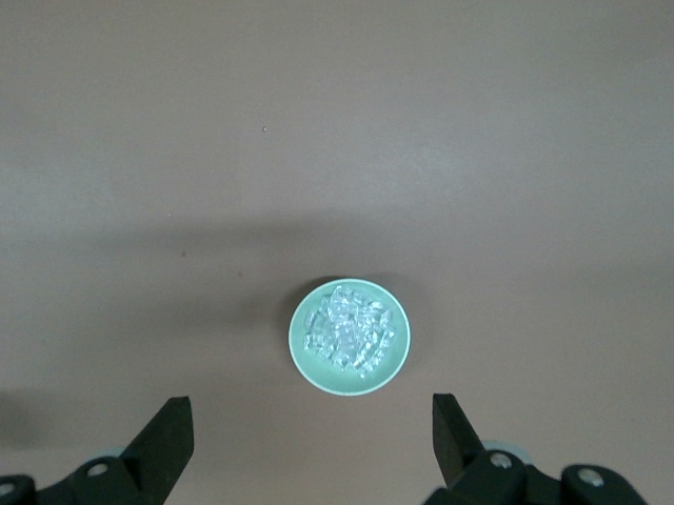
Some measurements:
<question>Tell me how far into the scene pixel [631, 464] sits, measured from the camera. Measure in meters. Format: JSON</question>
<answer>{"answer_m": 0.537}</answer>
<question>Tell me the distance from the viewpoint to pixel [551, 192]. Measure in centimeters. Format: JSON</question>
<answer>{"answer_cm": 48.6}</answer>
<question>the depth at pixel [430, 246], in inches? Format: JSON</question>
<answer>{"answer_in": 19.4}</answer>
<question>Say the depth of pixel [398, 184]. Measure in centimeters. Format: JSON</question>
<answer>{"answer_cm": 48.3}</answer>
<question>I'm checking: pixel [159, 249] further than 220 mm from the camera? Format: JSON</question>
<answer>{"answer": true}</answer>
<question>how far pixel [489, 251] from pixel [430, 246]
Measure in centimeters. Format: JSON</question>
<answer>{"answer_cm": 7.3}</answer>
